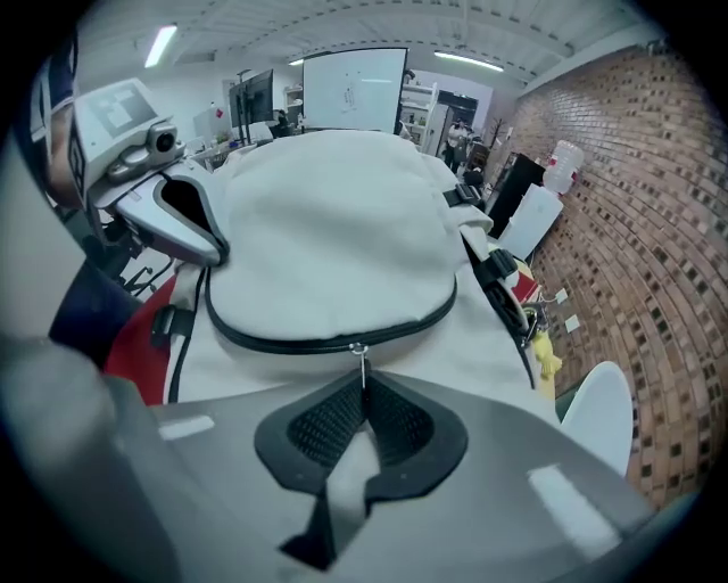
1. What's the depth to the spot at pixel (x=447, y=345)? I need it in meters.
The depth is 0.133 meters.
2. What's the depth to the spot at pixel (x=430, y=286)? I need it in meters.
The depth is 0.149 meters.
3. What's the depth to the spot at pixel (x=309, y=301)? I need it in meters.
The depth is 0.120 meters.
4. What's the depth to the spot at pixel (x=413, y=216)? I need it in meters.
The depth is 0.158 meters.
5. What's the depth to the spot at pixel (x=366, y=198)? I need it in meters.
The depth is 0.152 meters.
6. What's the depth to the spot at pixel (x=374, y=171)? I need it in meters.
The depth is 0.169 meters.
